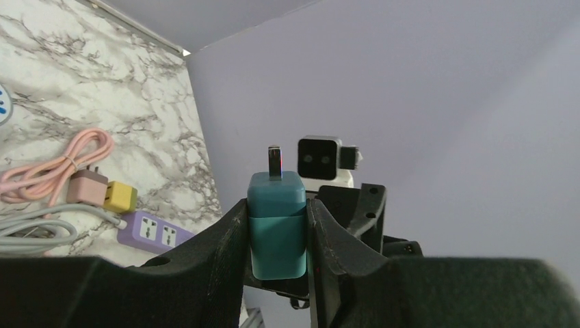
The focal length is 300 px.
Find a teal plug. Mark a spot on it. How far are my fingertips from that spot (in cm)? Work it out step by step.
Where the fingertips would meet: pixel (278, 204), depth ~ 14.9 cm
Teal plug: pixel (276, 190), depth ~ 13.1 cm
Ahead = object depth - fingertip depth = 13.1 - 14.9 = -1.8 cm
Right of the fingertips ~ 0.0 cm
Down from the fingertips ~ -0.8 cm
Total distance = sqrt(ahead**2 + right**2 + down**2) = sqrt((-1.8)**2 + 0.0**2 + (-0.8)**2) = 2.0 cm
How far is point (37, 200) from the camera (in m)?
0.362
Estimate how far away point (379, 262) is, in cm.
7.4
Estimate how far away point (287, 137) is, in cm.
78.5
